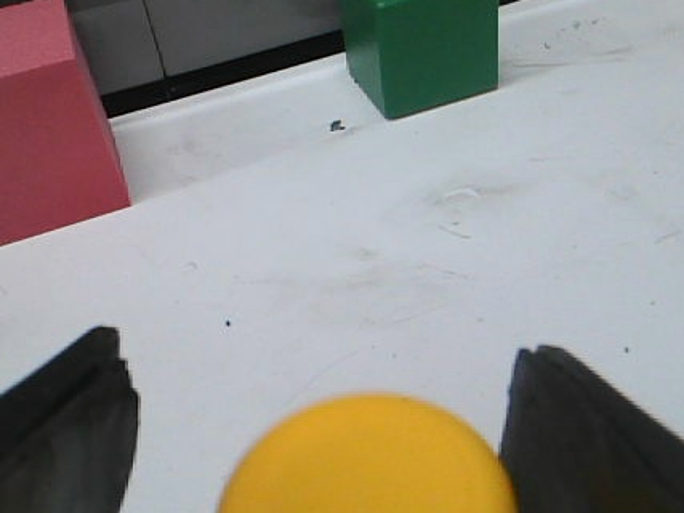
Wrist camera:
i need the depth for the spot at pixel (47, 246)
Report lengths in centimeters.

27.1 cm

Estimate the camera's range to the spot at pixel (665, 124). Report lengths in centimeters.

28.2 cm

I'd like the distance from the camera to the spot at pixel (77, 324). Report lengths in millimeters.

239 mm

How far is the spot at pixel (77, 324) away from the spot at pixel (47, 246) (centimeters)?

4.5 cm

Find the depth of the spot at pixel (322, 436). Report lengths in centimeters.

10.6 cm

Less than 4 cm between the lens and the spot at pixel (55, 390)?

No

